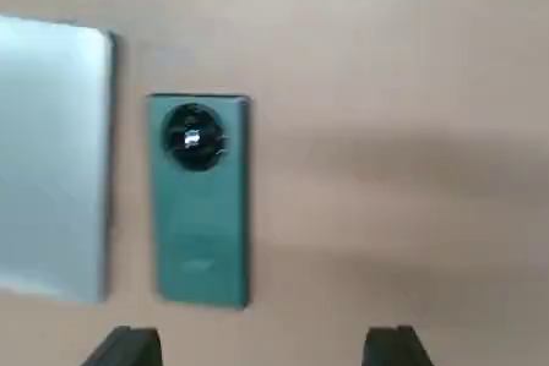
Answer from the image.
* **the closed silver laptop distance from lens (inches):** 14.2
* **the dark green model phone aperture needed (inches):** 2.8
* **physical length of the dark green model phone (inches):** 6.0
